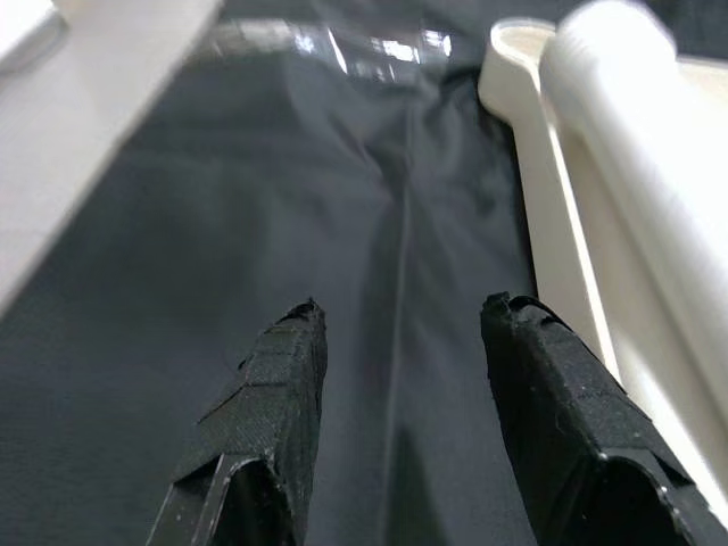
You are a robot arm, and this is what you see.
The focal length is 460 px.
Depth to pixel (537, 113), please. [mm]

around 259 mm

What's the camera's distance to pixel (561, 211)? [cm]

around 19.9 cm

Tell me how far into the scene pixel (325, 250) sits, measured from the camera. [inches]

around 8.6 in

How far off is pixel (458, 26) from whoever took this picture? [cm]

around 40.0 cm

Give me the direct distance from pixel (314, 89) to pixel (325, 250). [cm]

around 14.6 cm

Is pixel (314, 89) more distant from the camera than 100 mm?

yes

